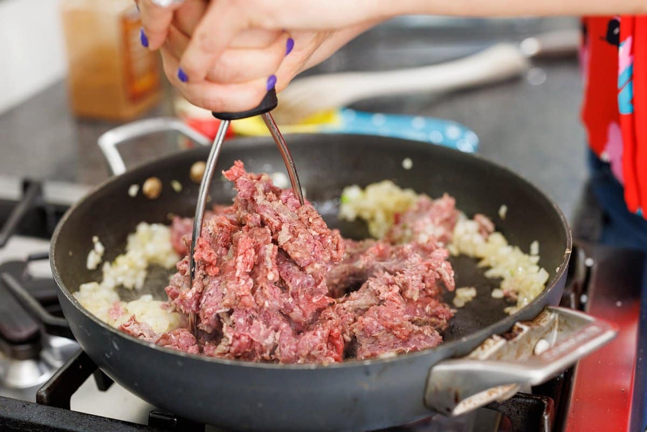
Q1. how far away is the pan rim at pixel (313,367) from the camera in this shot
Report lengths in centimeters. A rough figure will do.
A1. 50 cm.

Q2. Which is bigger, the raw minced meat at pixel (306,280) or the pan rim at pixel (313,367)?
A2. The pan rim.

